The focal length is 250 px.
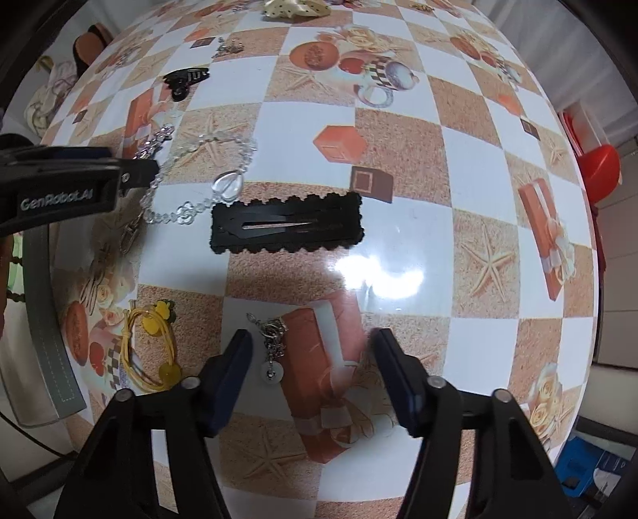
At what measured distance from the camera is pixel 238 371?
0.294 ft

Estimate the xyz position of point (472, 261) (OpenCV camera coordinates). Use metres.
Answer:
(0.097, -0.007, 0.126)

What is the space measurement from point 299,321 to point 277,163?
0.090 metres

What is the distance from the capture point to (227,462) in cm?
11.4

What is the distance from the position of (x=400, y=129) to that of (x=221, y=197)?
123 millimetres

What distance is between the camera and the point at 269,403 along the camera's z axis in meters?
0.119

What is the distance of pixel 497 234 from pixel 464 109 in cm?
10.9

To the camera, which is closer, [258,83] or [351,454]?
[351,454]

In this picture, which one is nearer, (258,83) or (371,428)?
(371,428)

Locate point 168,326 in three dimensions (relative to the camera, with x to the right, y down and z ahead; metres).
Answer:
(-0.083, 0.031, 0.123)

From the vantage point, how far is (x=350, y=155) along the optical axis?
133 millimetres

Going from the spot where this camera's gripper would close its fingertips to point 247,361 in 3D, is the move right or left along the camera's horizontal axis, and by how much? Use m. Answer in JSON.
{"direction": "left", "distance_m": 0.030}

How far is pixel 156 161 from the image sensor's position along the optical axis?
0.425ft

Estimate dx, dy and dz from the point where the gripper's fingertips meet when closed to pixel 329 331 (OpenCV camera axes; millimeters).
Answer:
(7, -7, -6)

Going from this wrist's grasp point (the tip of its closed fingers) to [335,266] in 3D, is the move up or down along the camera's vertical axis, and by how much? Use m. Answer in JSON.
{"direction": "up", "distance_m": 0.040}

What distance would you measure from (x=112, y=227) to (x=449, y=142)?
0.247 m

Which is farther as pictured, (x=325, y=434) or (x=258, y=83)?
(x=258, y=83)

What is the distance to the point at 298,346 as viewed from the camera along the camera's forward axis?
0.123 meters

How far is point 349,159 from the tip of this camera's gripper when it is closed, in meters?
0.105

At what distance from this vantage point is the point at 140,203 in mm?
132

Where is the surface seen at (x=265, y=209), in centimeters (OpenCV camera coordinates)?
(-2.5, -3.3, 12.5)

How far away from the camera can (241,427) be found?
117mm

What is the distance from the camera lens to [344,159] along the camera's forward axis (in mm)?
133

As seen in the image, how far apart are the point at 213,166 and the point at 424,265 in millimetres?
138

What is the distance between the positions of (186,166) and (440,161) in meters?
0.166
